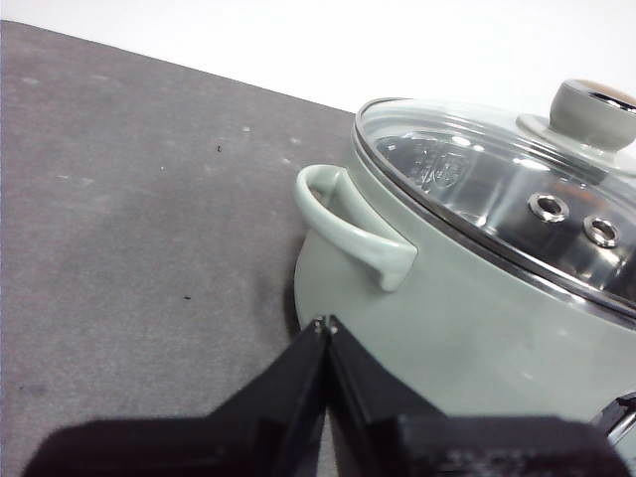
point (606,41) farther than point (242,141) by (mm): 213
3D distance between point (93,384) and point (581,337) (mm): 218
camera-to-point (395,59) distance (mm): 736
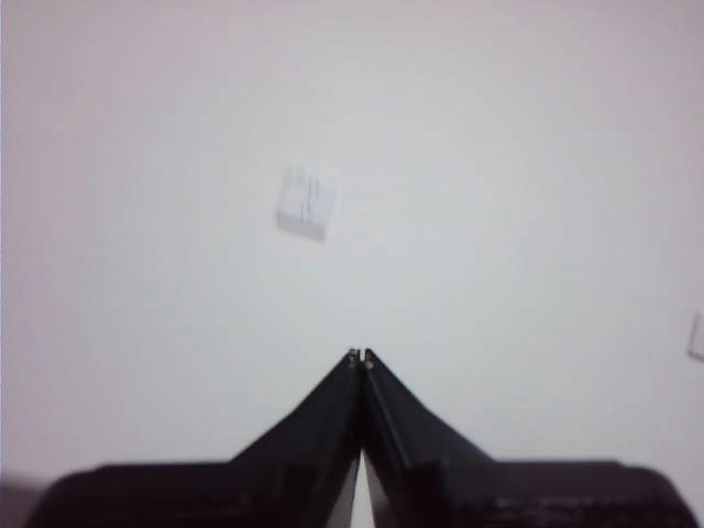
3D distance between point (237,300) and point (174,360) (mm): 135
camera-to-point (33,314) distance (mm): 769
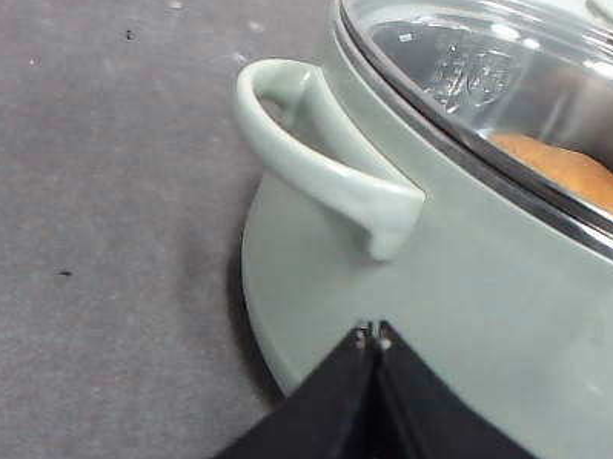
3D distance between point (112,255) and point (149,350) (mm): 54
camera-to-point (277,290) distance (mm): 243
